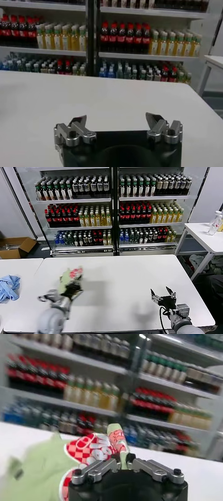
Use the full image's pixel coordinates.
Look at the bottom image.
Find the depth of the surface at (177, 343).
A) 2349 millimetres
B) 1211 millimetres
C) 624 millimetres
B
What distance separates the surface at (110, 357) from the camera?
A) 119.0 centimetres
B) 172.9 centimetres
A
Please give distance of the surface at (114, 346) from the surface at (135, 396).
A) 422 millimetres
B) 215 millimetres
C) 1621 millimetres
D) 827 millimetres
A
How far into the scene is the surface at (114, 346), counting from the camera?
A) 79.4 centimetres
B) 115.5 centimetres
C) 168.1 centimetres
B
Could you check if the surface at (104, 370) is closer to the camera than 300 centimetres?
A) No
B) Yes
B
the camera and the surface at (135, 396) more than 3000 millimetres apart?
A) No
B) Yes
A
